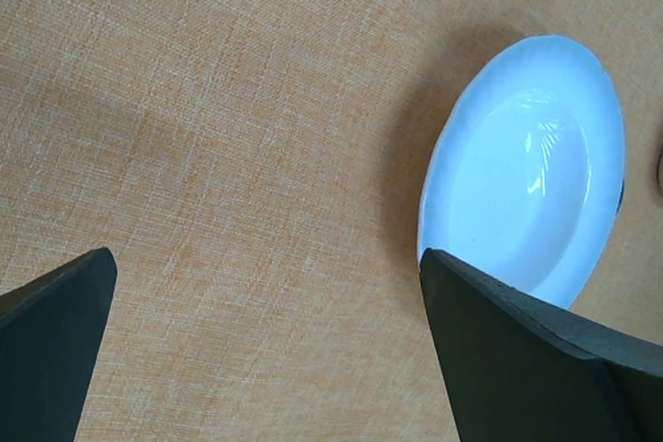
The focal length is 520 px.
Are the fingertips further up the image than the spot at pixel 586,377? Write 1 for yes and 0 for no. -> 1
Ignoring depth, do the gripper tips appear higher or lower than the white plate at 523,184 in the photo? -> lower
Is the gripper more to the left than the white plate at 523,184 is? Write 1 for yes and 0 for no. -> 1
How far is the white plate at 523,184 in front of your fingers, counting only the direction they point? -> 162 mm
